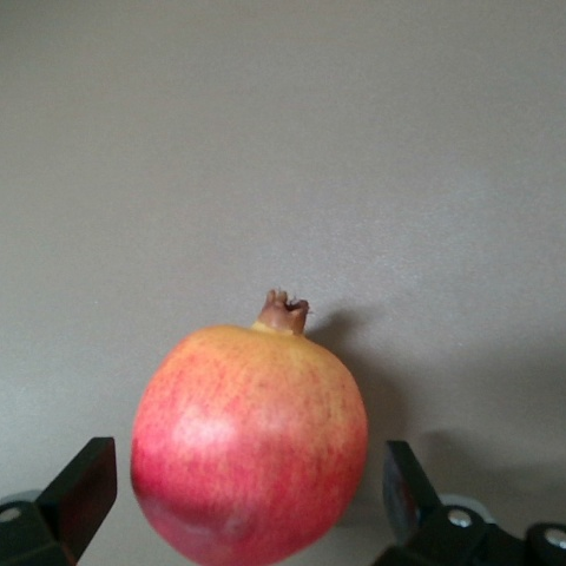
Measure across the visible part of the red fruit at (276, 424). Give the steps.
Real size ≈ 7.2 cm
Opposite edges: (138, 499), (355, 383)
Apparent size = √((355 − 138)² + (499 − 383)²) = 246 px
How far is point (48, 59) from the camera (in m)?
0.265
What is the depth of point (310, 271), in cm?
19.1
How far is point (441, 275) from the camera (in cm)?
17.1
